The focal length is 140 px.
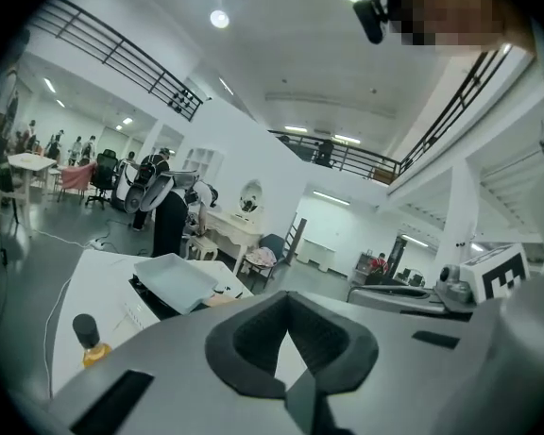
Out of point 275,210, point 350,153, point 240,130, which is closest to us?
point 275,210

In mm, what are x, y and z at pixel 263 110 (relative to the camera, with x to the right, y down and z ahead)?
(-499, -5149, 6045)

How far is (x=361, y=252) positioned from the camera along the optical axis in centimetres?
401.3

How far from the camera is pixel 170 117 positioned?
3.050 metres

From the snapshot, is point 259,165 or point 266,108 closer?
point 259,165

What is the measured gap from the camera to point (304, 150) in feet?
13.502

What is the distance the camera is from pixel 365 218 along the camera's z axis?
162.90 inches

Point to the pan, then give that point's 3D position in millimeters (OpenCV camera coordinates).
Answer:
(178,279), at (-288, 185, 374)

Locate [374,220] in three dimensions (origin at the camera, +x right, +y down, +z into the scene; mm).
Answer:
(3342, 68, 4022)

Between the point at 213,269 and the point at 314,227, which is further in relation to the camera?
the point at 314,227

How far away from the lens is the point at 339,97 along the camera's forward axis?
4.007 m

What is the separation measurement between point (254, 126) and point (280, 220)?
2.069m

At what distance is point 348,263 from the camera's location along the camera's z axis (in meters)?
4.093

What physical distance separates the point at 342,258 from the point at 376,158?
3274 millimetres

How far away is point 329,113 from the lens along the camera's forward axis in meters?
5.086

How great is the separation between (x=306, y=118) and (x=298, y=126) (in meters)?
0.776

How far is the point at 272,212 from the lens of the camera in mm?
2318

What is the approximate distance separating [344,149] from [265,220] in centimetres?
344.1
